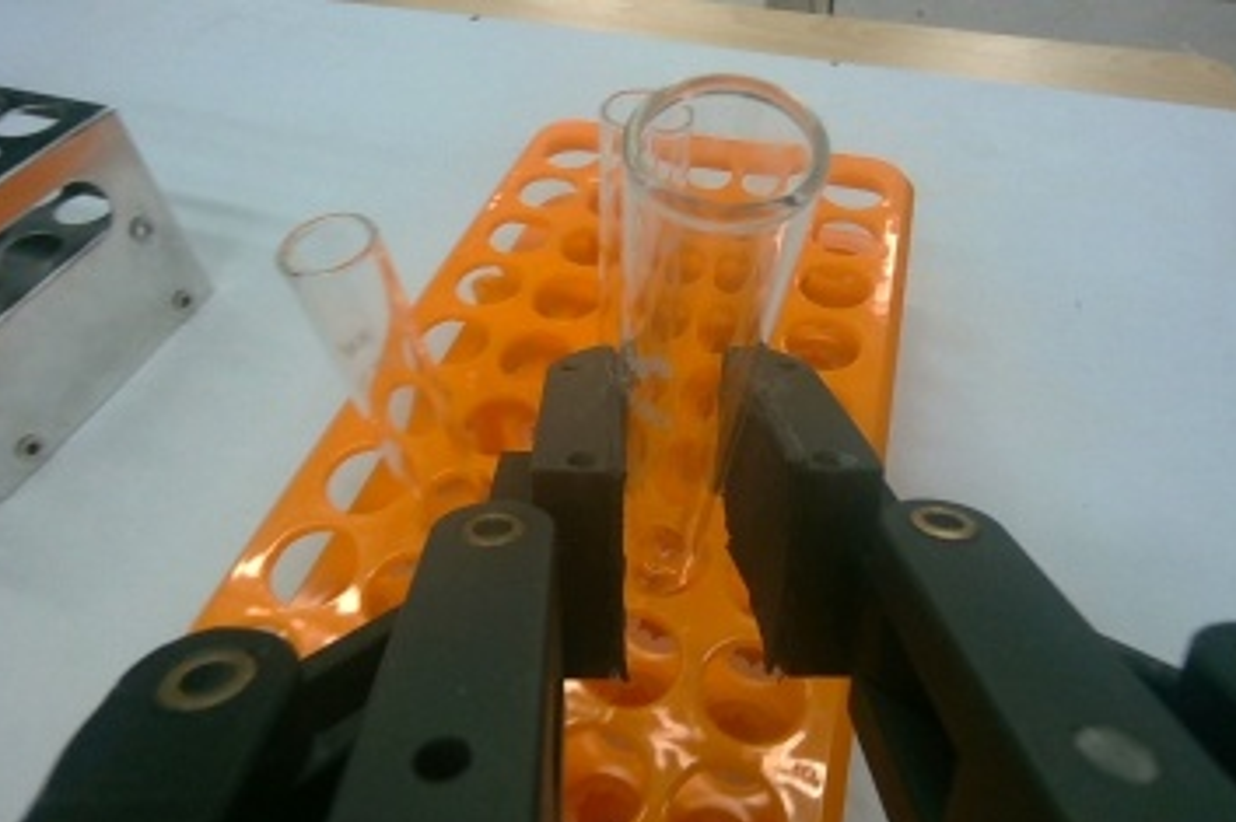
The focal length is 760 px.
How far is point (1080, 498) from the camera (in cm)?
21.2
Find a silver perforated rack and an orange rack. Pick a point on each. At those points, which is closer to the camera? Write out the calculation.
Silver perforated rack: pixel (40, 274), depth ≈ 22.1 cm
Orange rack: pixel (705, 743), depth ≈ 12.7 cm
Comparison: 12.7 < 22.1
Closer: orange rack
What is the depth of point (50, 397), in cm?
23.0
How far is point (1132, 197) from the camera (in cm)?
29.5
